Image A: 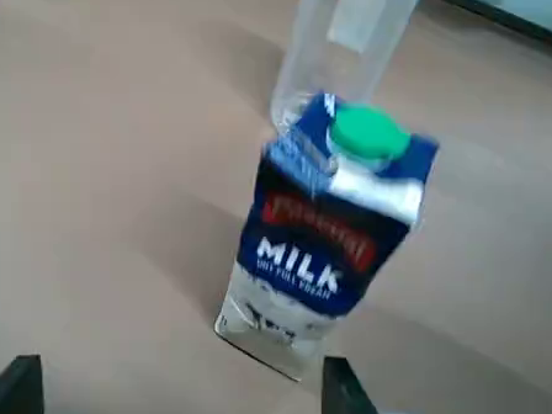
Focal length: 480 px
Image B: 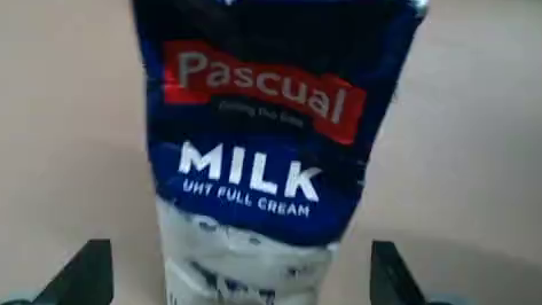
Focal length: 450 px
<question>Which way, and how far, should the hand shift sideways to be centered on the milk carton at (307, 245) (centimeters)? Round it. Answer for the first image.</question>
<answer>5 cm to the right</answer>
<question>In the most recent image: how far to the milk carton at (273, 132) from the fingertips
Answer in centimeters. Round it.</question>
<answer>about 5 cm</answer>
